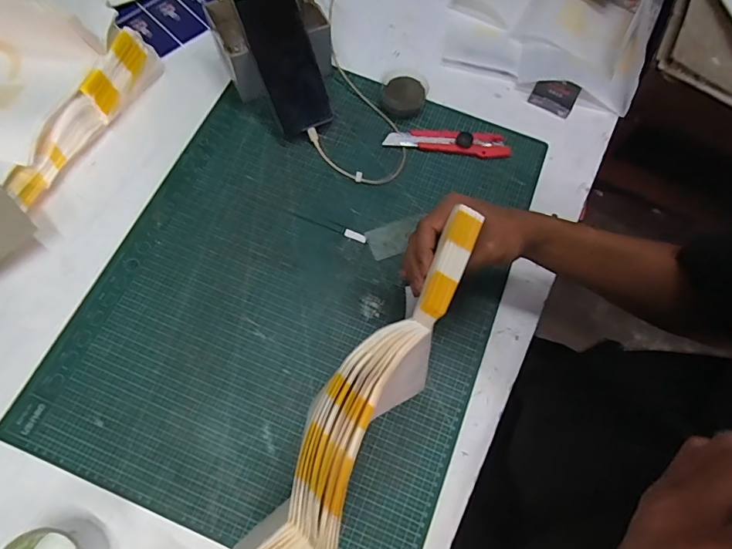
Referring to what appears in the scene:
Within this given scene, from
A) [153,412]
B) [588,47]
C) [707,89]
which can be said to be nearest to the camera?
[153,412]

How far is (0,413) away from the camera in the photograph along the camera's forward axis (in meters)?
0.459

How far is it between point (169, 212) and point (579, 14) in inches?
28.70

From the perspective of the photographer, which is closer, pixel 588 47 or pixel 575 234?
pixel 575 234

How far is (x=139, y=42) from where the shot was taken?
23.06 inches

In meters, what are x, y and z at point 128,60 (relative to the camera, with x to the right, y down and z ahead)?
(-0.314, -0.283, 0.576)

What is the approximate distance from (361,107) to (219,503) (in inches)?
20.48

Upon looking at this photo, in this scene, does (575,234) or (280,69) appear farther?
(280,69)

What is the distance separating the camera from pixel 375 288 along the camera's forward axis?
522 millimetres

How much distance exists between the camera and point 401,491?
45.0 cm

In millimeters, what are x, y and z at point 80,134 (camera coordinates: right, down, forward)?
(-361, -177, 552)

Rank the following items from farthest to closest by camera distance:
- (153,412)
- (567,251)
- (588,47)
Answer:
(588,47), (153,412), (567,251)

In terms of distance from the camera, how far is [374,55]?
688 mm

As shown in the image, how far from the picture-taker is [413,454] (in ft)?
1.513

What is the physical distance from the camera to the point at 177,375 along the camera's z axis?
1.564 ft

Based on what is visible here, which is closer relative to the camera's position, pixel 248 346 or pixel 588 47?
pixel 248 346

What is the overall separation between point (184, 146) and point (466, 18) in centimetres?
47.3

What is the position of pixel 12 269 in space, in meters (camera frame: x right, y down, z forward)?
(-0.407, -0.006, 0.502)

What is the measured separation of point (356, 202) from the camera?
0.561 m

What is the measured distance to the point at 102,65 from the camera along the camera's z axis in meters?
0.551

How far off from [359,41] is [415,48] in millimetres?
112

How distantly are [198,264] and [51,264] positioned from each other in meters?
0.169

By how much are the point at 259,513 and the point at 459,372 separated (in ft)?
0.835
